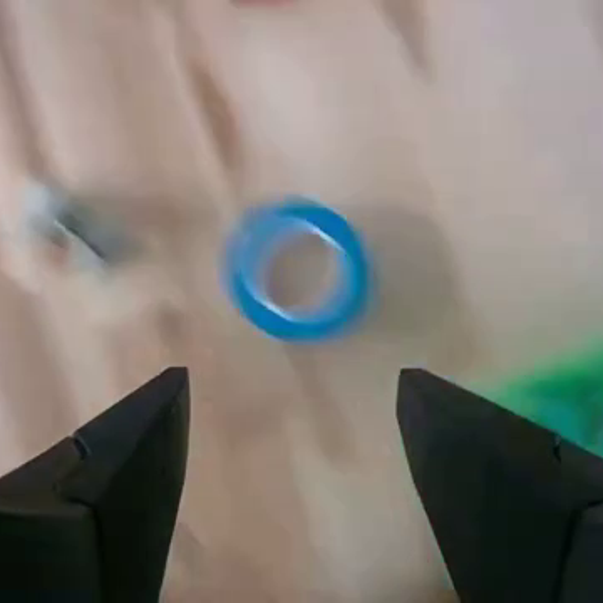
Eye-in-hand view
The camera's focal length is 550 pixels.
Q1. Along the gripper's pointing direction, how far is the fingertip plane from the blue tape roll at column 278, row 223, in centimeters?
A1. 16 centimeters.

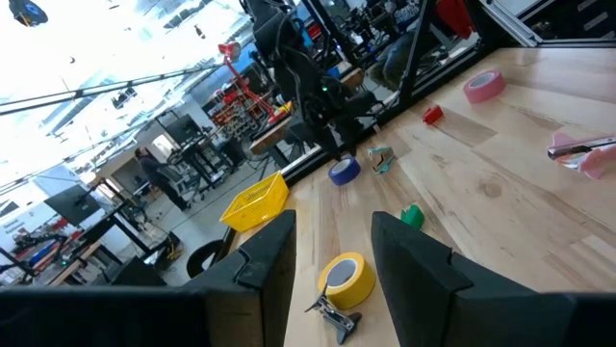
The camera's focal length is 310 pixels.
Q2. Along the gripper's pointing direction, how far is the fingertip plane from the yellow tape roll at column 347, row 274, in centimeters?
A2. 20 centimeters.

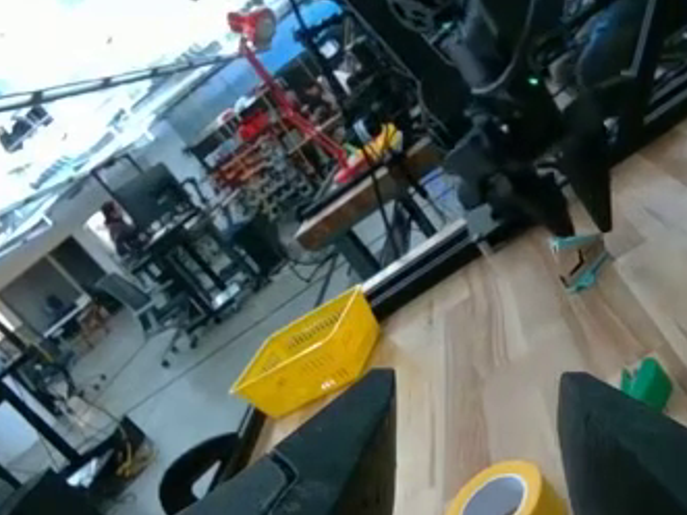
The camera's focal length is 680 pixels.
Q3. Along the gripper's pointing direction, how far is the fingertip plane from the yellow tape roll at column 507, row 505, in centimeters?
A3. 19 centimeters.

